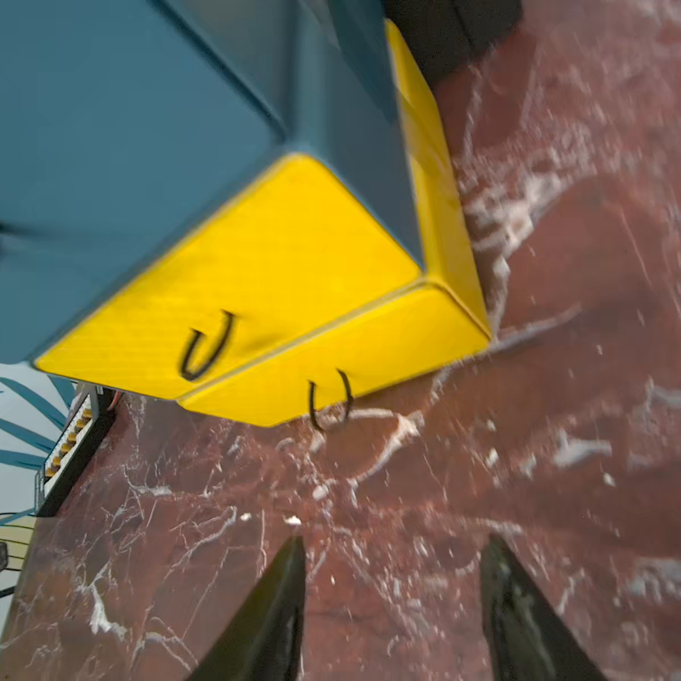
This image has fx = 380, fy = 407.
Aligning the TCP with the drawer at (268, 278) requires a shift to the left.
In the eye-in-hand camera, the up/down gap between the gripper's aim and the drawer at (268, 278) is 4.0 centimetres up.
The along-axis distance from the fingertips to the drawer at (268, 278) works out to 7.8 centimetres.
